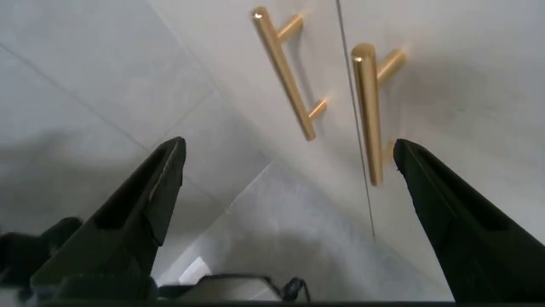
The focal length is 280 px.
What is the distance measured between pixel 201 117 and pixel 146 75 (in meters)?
0.160

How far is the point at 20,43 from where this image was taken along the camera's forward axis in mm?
402

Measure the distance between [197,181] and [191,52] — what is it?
1.158 feet

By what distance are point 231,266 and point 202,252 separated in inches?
4.39

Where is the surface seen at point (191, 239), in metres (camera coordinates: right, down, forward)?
(-0.258, 0.273, 0.884)

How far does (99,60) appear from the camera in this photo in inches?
18.51

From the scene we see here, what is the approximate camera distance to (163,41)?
1.688 feet

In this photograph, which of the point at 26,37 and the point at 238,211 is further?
the point at 238,211

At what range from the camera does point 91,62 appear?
0.466 metres

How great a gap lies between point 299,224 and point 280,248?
0.287 ft

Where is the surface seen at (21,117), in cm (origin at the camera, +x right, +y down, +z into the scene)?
(-40.9, -5.9, 45.0)

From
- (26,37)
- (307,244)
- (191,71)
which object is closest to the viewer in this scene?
(26,37)

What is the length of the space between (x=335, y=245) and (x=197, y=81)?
549 millimetres

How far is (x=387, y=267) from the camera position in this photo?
68.7 cm

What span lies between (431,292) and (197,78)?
0.713 metres

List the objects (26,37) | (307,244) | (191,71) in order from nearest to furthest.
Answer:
(26,37)
(191,71)
(307,244)

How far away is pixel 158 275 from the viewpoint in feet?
3.002

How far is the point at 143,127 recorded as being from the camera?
58.4 cm

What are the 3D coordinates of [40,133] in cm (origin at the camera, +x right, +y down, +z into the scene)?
(-40.3, -3.5, 48.0)

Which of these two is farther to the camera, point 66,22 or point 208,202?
point 208,202

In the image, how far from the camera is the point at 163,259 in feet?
2.851

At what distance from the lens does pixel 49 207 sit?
0.560 meters

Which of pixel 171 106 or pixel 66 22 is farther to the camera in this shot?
pixel 171 106
